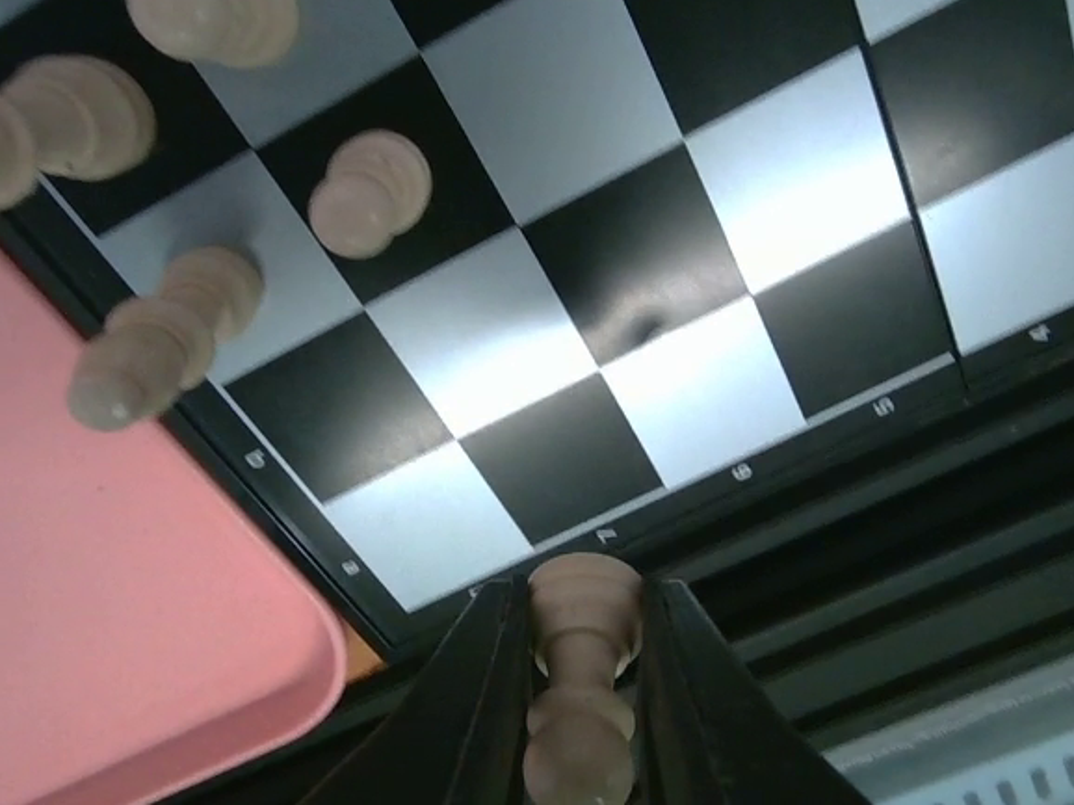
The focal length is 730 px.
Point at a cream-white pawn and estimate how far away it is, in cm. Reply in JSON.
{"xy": [73, 118], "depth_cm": 9.8}
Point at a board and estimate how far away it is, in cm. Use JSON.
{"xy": [783, 173], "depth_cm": 12.5}
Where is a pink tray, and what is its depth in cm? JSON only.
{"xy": [164, 651], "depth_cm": 17.9}
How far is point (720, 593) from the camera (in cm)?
20.2
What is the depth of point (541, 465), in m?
0.15
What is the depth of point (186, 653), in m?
0.18
